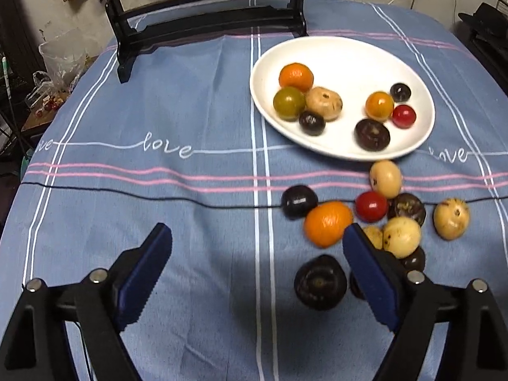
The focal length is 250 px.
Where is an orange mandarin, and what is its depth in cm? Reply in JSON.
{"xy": [328, 223], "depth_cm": 19.6}
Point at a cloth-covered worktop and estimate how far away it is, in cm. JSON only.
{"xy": [175, 209], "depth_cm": 24.5}
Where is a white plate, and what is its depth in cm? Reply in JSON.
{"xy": [342, 60], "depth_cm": 36.9}
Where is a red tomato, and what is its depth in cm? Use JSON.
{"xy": [371, 205], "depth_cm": 21.6}
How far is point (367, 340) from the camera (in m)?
0.159
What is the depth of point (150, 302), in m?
0.191
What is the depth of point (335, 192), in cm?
25.1
